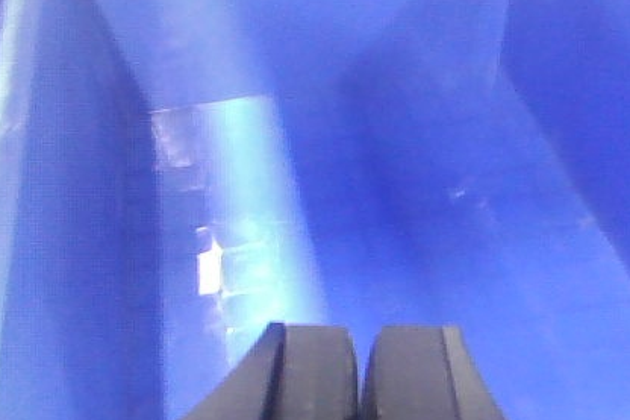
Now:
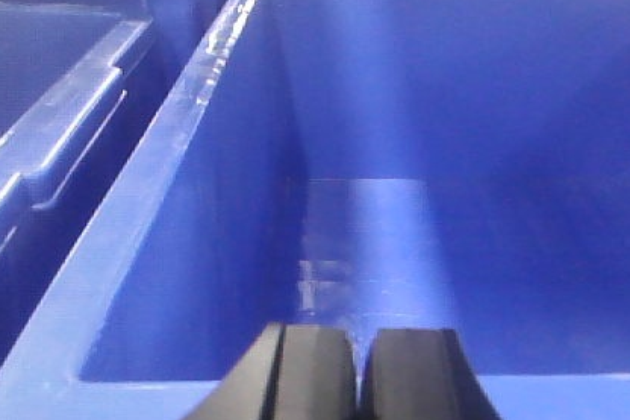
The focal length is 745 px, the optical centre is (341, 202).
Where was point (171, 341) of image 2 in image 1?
out of view
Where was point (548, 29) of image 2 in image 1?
out of view
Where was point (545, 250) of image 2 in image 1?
[397, 176]
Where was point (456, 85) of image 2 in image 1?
out of view
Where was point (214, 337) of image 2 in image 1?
out of view
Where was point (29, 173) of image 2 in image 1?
out of view
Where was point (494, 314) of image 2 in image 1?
[352, 268]
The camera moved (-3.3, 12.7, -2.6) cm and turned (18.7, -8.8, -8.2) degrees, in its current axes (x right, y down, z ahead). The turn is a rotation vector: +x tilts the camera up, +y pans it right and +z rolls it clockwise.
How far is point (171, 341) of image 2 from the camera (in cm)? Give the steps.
In image 1: out of view, so can't triangulate
Depth ≈ 23.2 cm
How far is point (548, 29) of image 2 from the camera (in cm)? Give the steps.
In image 1: out of view, so can't triangulate
Depth ≈ 56.6 cm
